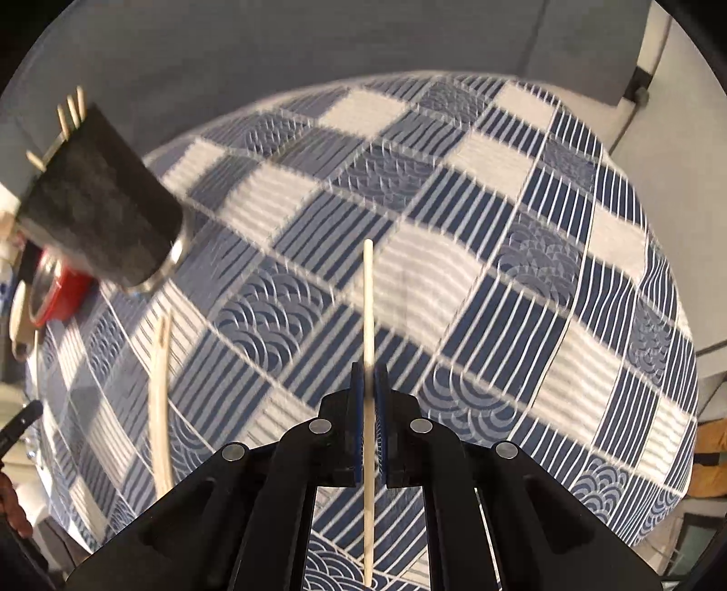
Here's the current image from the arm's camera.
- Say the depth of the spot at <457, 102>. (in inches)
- about 9.7 inches
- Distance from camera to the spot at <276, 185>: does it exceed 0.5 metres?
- no
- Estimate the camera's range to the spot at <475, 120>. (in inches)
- about 9.4 inches
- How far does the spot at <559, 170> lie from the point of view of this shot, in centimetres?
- about 21.1 centimetres
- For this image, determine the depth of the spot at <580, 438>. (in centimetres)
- about 13.7 centimetres
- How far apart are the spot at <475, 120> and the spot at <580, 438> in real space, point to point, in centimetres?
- about 31.4 centimetres
